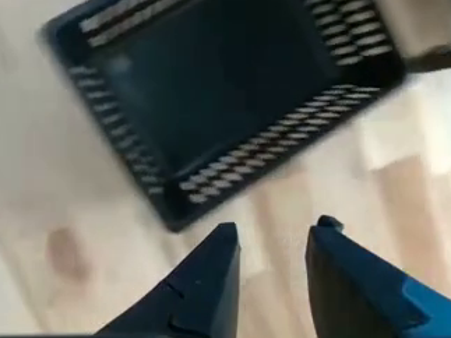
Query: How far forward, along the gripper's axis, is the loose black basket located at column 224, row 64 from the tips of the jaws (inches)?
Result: It's 6.9 inches.
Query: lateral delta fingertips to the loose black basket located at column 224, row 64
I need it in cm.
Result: Maybe 1.7 centimetres to the left.
